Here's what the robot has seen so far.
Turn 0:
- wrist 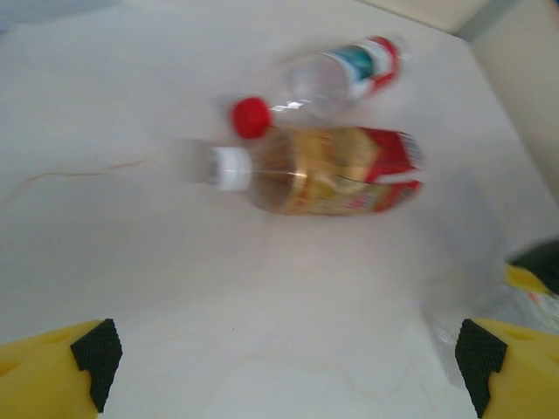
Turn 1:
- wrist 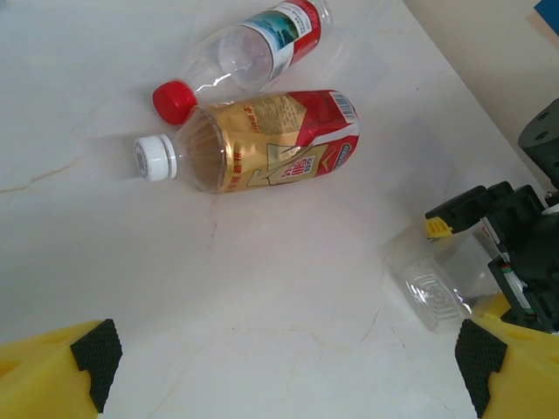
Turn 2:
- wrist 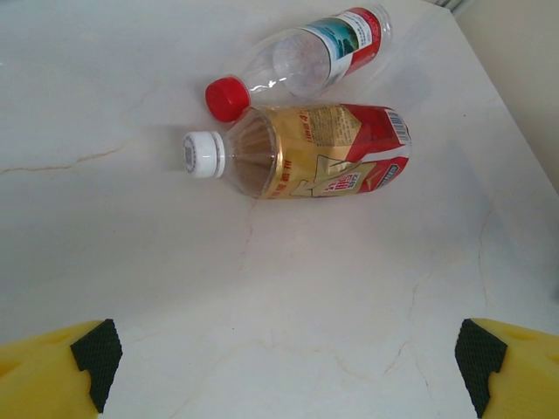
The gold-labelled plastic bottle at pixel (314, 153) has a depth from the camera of 23.7 cm.
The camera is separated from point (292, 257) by 26.2 cm.
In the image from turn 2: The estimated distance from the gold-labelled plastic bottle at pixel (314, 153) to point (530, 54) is 58.7 cm.
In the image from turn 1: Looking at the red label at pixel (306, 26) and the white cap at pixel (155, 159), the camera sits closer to the white cap.
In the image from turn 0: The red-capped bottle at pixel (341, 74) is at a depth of 29.9 cm.
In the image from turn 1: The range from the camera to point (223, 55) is 28.0 cm.
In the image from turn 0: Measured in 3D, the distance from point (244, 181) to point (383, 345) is 17.5 cm.
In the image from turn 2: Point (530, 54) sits 58.9 cm from the camera.
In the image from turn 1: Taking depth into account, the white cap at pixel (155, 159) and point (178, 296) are 9.1 cm apart.
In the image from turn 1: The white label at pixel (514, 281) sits 25.8 cm from the camera.
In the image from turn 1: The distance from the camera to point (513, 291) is 25.9 cm.
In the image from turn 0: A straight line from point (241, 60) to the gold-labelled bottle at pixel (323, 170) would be 16.4 cm long.
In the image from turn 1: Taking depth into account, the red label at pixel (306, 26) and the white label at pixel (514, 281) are 28.7 cm apart.
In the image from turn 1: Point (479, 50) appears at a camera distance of 61.5 cm.
